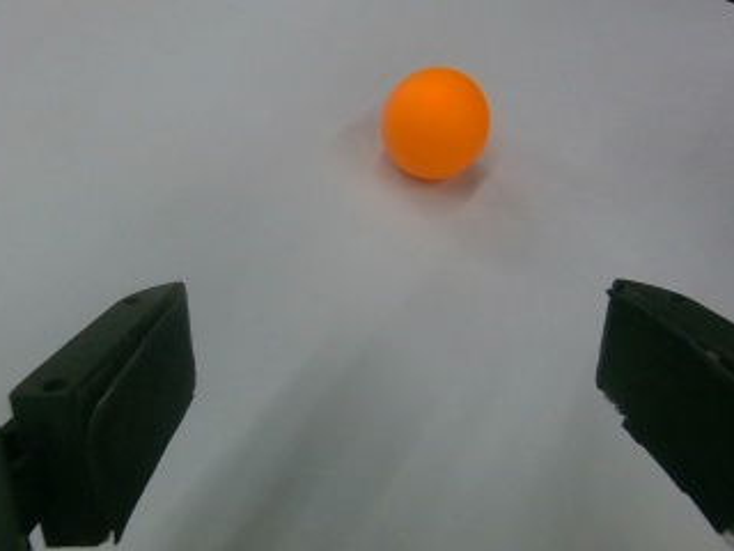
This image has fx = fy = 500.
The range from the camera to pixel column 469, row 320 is 16.2 cm.
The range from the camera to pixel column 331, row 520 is 12.4 cm.
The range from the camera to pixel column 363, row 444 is 13.6 cm.
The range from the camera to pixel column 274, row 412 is 13.8 cm.
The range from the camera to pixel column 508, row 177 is 20.3 cm.
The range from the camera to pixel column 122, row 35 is 22.8 cm.
